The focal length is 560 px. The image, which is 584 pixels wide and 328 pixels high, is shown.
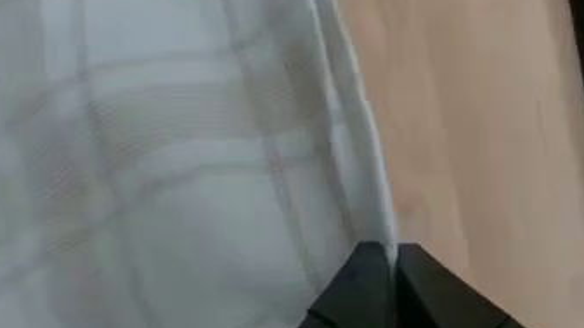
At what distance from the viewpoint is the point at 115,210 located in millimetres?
210

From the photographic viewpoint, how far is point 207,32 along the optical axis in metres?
0.22

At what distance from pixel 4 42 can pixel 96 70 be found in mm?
32

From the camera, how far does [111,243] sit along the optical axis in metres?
0.21

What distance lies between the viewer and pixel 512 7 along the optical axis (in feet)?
1.21

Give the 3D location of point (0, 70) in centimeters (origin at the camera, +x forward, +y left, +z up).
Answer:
(20.7, 10.2, 3.3)

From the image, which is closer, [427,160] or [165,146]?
[165,146]

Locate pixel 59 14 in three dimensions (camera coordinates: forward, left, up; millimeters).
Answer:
(214, 85, 55)

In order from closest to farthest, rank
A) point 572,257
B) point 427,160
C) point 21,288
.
point 21,288 → point 427,160 → point 572,257

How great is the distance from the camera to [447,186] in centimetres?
32.6

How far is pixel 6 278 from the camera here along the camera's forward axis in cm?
20.2

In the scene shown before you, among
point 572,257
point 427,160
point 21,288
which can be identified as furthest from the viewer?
point 572,257

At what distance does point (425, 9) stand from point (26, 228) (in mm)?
238

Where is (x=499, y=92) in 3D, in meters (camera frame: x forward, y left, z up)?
(0.356, -0.136, 0.046)

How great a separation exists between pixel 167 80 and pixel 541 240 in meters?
0.28

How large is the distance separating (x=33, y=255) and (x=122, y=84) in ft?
0.23

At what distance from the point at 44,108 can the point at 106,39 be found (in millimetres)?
34

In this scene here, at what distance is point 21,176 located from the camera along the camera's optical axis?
207mm

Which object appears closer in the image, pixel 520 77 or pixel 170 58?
pixel 170 58

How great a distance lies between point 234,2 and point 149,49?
0.123 feet

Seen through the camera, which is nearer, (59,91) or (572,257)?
(59,91)

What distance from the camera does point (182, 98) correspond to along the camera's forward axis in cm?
21.5

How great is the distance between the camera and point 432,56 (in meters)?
0.33
